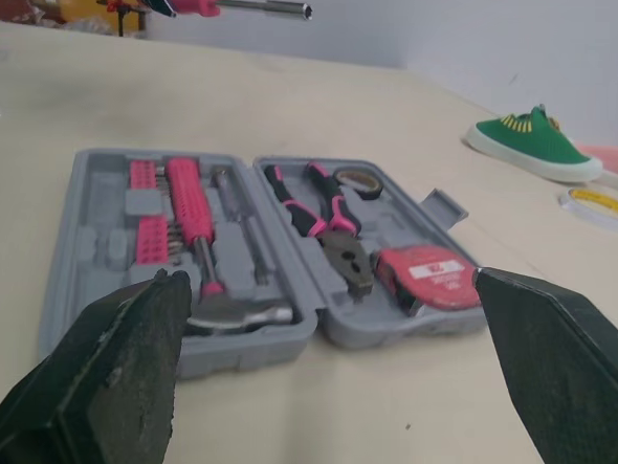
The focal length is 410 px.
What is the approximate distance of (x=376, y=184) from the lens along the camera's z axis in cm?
35.9

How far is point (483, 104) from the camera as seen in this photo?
78.3 centimetres

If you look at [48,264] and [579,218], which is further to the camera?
[579,218]

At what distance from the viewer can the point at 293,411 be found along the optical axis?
0.585 ft

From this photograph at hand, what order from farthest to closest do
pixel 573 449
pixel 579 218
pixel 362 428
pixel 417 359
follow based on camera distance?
1. pixel 579 218
2. pixel 417 359
3. pixel 362 428
4. pixel 573 449

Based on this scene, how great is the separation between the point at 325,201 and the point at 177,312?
230 millimetres

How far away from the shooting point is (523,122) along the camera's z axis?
1.746 feet

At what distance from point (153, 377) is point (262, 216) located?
0.20 meters

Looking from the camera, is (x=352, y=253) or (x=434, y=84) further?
(x=434, y=84)

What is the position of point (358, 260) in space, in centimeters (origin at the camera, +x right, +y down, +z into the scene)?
(3.1, 1.7, 25.4)

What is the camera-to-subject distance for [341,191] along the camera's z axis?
33.1 cm

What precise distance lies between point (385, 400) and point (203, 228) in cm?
14.0

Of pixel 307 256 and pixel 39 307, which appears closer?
pixel 39 307

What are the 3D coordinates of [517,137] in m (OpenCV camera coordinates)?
(0.273, -0.124, 0.536)

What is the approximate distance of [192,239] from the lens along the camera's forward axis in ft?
0.79

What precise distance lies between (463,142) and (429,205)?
1.003 feet

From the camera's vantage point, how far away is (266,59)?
754 millimetres

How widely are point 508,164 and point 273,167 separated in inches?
14.10

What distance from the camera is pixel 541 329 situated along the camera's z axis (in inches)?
2.87

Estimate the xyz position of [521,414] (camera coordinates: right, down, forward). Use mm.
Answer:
(42, 36, 80)

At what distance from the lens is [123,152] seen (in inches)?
11.83

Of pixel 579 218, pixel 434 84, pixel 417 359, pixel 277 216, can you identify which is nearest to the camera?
pixel 417 359
